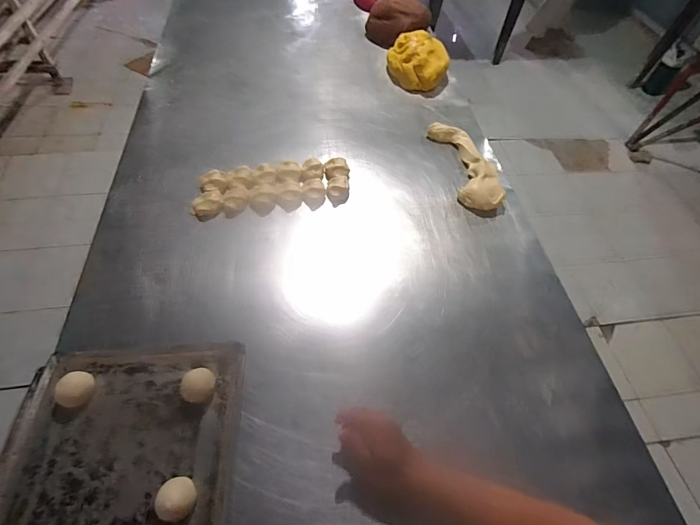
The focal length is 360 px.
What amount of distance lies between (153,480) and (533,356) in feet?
2.127

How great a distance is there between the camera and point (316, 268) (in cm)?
76.6

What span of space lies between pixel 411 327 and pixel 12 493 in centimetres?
65.1

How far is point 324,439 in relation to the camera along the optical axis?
585 millimetres

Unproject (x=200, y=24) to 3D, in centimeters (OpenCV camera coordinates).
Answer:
(-56.9, -90.5, 134.4)

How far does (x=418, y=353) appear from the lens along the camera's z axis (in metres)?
0.660

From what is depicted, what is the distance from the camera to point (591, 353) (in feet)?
2.169

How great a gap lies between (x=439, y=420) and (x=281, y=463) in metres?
0.258

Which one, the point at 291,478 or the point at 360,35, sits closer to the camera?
the point at 291,478

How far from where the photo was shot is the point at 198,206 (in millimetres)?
811

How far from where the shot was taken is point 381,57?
1205 millimetres

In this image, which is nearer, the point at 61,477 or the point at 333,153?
the point at 61,477

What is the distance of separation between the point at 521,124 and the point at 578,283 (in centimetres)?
111.5

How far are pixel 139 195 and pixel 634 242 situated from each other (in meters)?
2.078

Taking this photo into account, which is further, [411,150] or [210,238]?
[411,150]

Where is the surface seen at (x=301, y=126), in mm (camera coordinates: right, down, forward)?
(-137, -384, 1013)

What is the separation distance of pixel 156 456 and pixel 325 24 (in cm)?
145.9

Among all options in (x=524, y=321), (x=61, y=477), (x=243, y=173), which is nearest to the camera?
(x=61, y=477)

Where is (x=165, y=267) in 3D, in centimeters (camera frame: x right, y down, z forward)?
(-37.9, 1.0, 73.6)

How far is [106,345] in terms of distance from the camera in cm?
63.2

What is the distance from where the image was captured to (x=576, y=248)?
1.886 meters

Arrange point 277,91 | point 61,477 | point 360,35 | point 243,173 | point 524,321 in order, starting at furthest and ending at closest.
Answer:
point 360,35 > point 277,91 > point 243,173 > point 524,321 > point 61,477

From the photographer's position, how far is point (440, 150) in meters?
0.957
